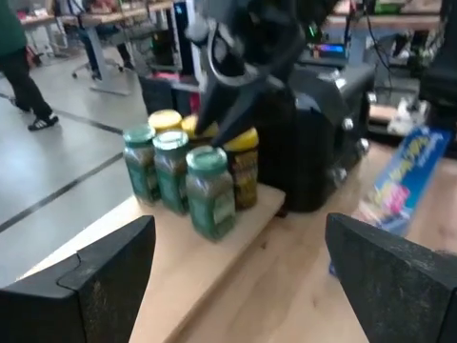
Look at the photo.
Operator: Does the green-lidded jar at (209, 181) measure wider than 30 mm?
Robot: yep
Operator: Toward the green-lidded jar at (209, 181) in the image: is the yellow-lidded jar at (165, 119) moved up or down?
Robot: down
